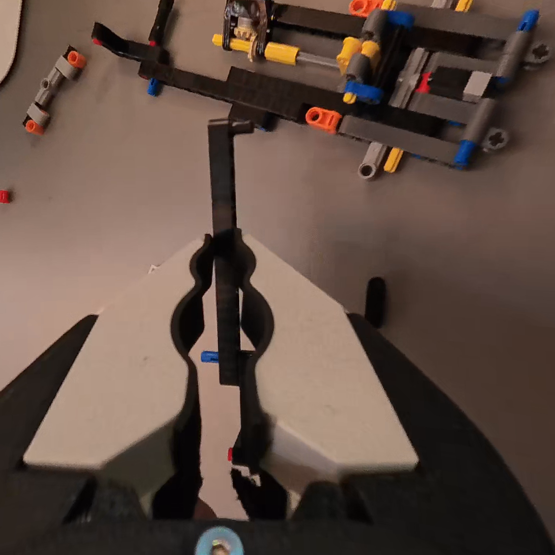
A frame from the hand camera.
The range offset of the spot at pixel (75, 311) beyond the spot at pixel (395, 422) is 0.158 m.
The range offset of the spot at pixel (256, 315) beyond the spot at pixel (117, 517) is 0.048 m.
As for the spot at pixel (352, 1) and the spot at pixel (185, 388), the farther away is the spot at pixel (352, 1).
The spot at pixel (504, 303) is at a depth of 0.175 m.
